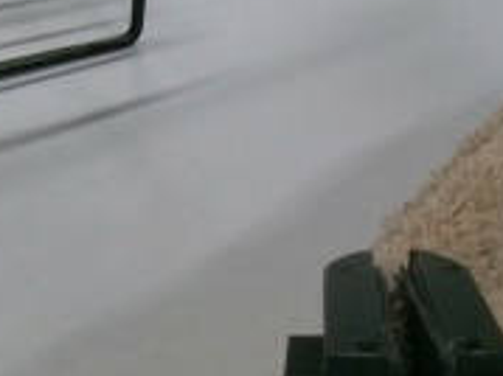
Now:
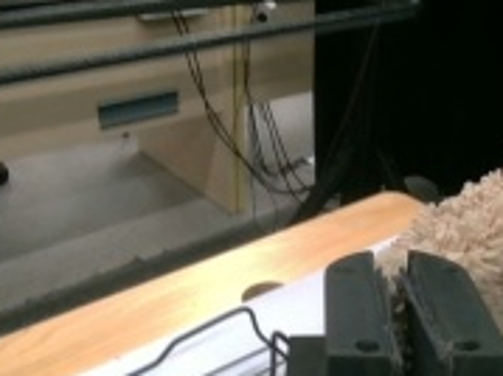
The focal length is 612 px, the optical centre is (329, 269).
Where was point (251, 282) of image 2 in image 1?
out of view
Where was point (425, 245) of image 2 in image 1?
moved
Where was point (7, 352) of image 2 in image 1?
out of view
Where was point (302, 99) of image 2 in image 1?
out of view
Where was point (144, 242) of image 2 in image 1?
out of view
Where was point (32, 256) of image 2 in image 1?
out of view
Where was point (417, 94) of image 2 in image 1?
out of view
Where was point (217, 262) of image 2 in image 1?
out of view
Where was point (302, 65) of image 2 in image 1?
out of view
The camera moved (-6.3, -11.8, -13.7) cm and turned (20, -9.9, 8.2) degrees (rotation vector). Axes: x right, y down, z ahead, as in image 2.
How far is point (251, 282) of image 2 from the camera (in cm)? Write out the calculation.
In image 1: out of view, so can't triangulate
Depth by eye ≈ 55.6 cm
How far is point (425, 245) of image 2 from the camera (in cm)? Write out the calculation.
In image 1: it moved, so can't triangulate
Depth by eye ≈ 12.2 cm
